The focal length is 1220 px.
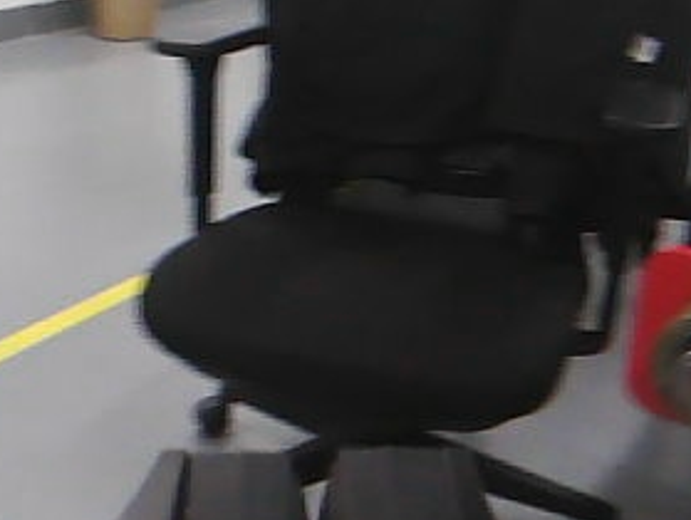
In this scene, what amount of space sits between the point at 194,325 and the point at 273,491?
1279 mm

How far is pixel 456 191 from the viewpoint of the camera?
66.94 inches

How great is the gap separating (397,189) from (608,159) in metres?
0.331

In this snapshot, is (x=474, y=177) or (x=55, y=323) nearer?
(x=474, y=177)

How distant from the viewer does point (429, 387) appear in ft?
4.178

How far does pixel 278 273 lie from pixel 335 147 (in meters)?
0.307

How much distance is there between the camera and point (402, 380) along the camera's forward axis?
4.205 ft

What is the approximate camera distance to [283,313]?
1385 mm

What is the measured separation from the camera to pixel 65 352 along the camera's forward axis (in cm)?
213.3

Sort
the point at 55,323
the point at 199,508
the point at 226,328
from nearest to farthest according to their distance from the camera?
the point at 199,508, the point at 226,328, the point at 55,323

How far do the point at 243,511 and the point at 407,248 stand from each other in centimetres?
144.6

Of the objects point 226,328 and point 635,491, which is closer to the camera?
point 226,328

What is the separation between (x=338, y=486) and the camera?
10.6cm

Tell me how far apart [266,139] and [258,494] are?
5.500ft

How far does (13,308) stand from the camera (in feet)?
7.491

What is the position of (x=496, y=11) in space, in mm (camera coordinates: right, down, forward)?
(190, -311, 1517)

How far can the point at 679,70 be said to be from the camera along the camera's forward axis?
158.5cm

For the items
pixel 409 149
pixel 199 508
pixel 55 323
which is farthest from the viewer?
pixel 55 323

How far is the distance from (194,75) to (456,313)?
480 millimetres

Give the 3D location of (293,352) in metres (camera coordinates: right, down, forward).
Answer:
(-0.056, 0.100, 1.325)

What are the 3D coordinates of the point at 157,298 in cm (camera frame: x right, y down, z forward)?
(-21.9, 4.5, 141.9)

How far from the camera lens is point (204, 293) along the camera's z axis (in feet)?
4.675

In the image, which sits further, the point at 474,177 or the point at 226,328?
the point at 474,177
